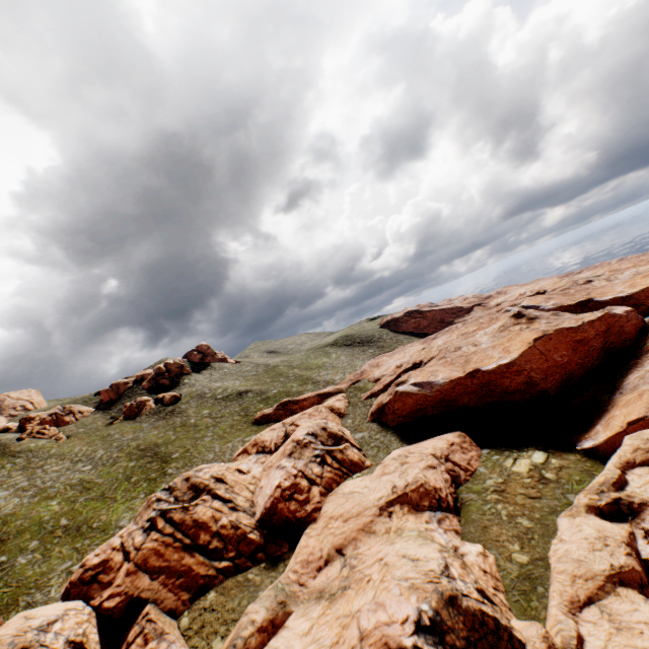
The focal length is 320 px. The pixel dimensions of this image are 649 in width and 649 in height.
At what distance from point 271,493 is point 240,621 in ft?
35.8

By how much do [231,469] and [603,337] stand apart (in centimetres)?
5477

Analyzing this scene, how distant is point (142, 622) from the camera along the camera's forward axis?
1018 inches

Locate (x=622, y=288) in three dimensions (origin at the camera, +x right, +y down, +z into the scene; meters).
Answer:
(54.49, -6.59, 59.41)

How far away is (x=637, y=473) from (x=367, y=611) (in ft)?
82.5

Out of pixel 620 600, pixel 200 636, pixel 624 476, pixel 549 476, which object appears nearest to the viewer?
pixel 620 600

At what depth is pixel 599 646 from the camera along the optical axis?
60.0ft

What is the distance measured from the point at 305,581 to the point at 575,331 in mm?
45081

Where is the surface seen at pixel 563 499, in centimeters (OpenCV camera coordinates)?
(2195, 1608, 2983)

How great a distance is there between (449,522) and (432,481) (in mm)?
3691

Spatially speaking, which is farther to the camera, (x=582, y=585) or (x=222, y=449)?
(x=222, y=449)

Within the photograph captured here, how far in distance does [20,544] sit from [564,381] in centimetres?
7136

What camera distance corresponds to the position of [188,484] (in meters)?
36.0

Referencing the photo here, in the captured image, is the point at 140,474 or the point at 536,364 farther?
the point at 140,474

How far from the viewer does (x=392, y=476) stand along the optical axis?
34375 mm

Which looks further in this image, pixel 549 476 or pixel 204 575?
pixel 549 476

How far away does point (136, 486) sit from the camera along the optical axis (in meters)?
46.8

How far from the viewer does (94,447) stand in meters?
59.9

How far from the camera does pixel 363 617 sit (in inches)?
766

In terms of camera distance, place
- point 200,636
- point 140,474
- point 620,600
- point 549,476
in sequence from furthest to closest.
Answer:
point 140,474 → point 549,476 → point 200,636 → point 620,600

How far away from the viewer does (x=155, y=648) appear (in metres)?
23.9

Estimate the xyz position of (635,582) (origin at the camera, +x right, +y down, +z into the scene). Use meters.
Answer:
(20.05, 16.65, 20.94)

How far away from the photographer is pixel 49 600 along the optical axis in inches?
1214
